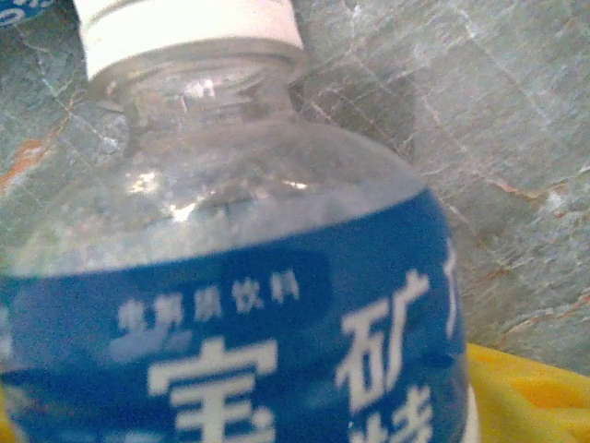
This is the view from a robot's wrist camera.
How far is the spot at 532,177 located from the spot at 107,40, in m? The distance from the spot at 532,177 to the spot at 107,40 is 0.088 meters.
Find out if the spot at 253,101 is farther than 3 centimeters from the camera yes
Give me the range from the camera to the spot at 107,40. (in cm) In this image, the depth of the spot at 107,40 is roughly 6.1 centimeters.
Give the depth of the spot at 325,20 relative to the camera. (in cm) Seen from the camera, the spot at 325,20 lies at a depth of 7.6 centimeters.
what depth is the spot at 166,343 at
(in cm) The distance from the camera to the spot at 166,343 is 4.7 centimeters.
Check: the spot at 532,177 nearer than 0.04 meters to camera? no
